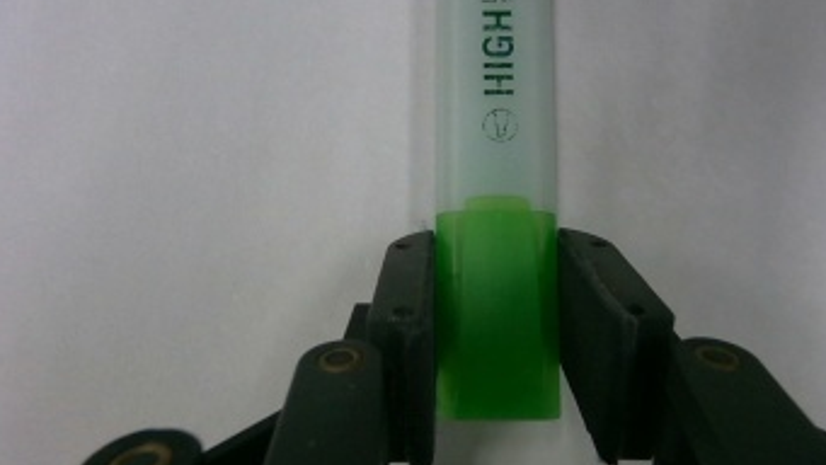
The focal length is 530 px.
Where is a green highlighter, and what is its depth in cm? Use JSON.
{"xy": [497, 119], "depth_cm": 9.1}
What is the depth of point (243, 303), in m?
0.114
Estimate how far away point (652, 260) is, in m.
0.116
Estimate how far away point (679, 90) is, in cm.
12.2
